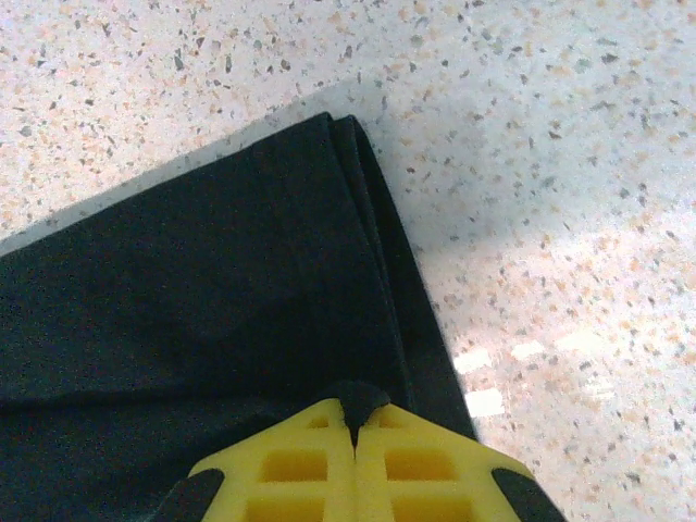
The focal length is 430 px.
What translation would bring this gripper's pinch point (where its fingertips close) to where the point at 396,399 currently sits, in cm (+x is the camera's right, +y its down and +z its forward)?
(1.4, 0.9, 4.4)

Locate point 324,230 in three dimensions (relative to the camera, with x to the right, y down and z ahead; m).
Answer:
(-0.008, -0.011, 0.131)

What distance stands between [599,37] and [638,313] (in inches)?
3.08

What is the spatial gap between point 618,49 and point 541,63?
19 millimetres

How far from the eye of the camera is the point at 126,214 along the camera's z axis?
5.59 inches

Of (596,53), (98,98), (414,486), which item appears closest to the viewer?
(414,486)

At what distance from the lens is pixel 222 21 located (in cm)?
12.4

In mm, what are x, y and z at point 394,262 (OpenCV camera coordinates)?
(14, -1, 132)

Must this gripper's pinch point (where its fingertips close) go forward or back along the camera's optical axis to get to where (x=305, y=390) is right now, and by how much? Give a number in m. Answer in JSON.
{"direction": "forward", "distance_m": 0.051}

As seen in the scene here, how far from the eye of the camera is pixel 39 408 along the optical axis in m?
0.16

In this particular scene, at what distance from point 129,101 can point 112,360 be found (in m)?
0.09

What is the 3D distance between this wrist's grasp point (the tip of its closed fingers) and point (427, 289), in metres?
0.06

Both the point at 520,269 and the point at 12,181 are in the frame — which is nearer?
the point at 520,269

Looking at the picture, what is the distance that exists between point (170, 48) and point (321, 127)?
0.05 meters

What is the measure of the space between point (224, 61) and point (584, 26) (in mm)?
100

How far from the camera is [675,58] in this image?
0.355 ft

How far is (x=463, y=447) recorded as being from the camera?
0.227 ft

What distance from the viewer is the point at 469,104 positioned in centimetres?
11.9

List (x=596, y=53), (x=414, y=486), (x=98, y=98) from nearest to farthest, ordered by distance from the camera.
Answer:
(x=414, y=486) < (x=596, y=53) < (x=98, y=98)

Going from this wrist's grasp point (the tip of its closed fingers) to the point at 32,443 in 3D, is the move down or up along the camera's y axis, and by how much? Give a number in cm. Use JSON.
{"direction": "down", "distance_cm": 3.3}

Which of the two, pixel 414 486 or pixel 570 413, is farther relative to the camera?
pixel 570 413

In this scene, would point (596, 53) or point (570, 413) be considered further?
point (570, 413)

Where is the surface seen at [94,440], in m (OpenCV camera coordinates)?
(-0.094, 0.065, 0.155)

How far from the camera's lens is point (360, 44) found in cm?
12.0

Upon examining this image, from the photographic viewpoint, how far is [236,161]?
13.3cm

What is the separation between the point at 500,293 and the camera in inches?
5.16
